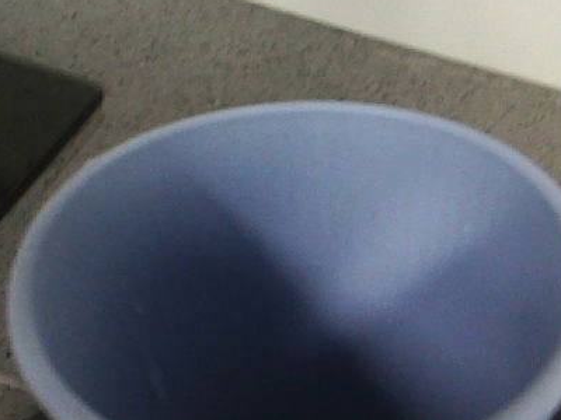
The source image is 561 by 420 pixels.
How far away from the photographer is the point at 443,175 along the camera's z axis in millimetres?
122

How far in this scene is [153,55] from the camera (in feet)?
1.106

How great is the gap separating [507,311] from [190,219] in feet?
0.194

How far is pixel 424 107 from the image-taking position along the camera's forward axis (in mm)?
339

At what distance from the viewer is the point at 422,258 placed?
5.24 inches

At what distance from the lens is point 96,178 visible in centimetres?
11.5

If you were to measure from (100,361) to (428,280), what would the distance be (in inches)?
2.48

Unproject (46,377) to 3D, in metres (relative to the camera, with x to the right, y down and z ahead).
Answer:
(-0.027, 0.019, 0.080)

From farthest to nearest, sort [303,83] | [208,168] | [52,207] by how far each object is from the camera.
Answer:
[303,83] → [208,168] → [52,207]

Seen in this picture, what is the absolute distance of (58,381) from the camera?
0.080m

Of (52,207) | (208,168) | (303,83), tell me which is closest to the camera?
(52,207)

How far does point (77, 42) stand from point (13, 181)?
0.315ft

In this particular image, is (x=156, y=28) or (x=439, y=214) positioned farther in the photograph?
(x=156, y=28)

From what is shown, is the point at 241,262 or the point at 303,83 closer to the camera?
the point at 241,262

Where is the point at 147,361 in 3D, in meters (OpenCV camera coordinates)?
(-0.025, 0.028, 0.129)

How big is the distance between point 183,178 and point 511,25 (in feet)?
0.869

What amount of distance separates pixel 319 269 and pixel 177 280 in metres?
0.030

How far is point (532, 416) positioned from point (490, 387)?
0.050 m

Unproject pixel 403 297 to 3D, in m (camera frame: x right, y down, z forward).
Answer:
(0.025, 0.018, 0.139)

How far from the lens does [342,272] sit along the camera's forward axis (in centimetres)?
14.3

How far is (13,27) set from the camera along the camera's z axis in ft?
1.103

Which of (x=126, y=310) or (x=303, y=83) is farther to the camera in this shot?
(x=303, y=83)

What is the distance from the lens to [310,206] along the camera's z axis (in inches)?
5.35
